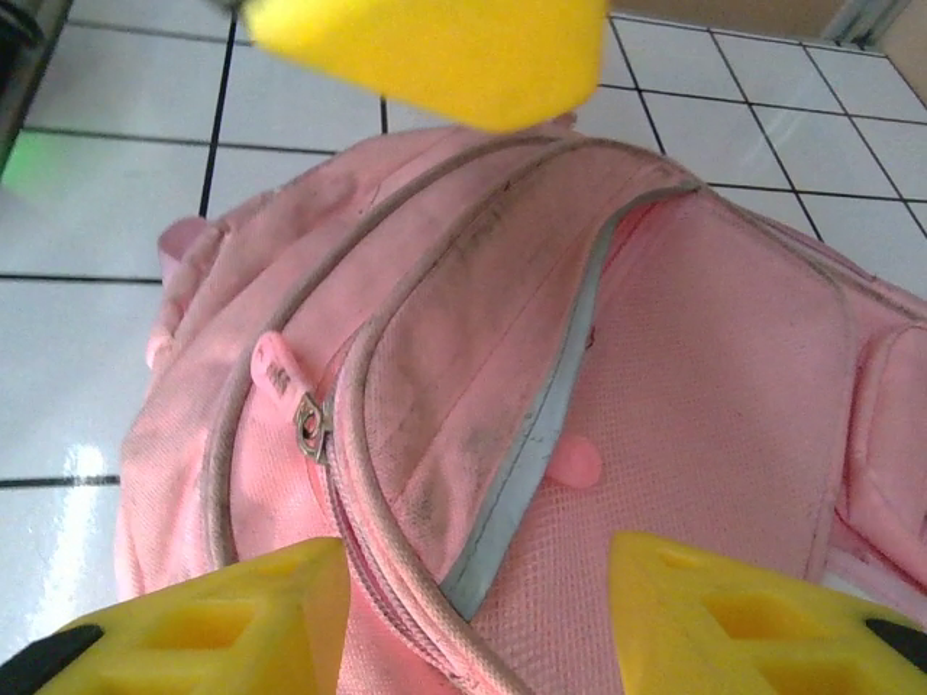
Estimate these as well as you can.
the backpack seen at (x=695, y=377) along-axis offset from the fingertips: 9.9 cm
the backpack seen at (x=695, y=377) lateral side vs the fingertips: right
wrist-cam fingertip alignment to the zip slider seen at (x=309, y=423): 3.6 cm to the left; 0.2 cm up
the zip slider seen at (x=309, y=423) depth estimate: 12.6 cm
